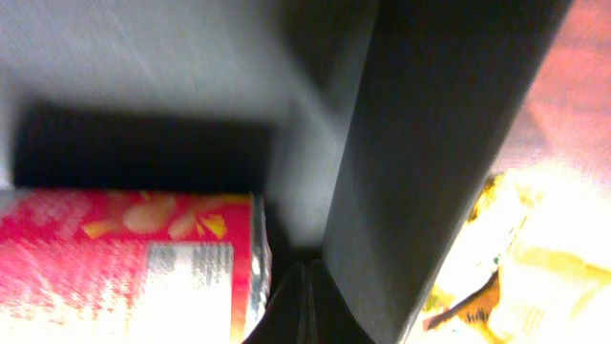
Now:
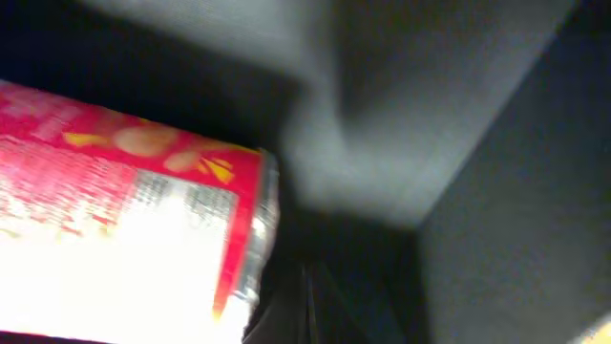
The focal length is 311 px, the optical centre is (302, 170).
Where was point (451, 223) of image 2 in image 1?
[336, 232]
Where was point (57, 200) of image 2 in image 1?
moved
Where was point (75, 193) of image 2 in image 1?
moved
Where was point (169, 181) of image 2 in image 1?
moved
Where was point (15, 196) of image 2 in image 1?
moved
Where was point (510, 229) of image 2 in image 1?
[362, 235]
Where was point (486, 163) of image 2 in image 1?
[347, 171]
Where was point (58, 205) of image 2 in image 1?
moved
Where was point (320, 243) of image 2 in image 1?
hidden
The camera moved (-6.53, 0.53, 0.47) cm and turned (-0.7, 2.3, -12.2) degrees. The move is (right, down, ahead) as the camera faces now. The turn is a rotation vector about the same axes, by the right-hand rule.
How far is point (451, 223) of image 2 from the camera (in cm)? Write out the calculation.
Same point in image 1: (336, 232)
Lens distortion: small
Corrected for the turn = (336, 232) rotated by (0.7, -2.3, 12.2) degrees = (310, 232)
Shift in x = 310 − 451 = -141 px
Pixels from centre = 310 − 302 = 8 px
Depth = (focal length × move right − pixels from centre × move ahead) ÷ shift = (311 × (-6.53) − 8 × 0.47) ÷ (-141) = (-2030.83 − 3.76) ÷ (-141) = -2034.59 ÷ (-141) = 14.4 cm
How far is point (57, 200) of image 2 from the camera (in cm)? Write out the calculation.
Same point in image 1: it moved, so can't triangulate
Depth ≈ 6.8 cm
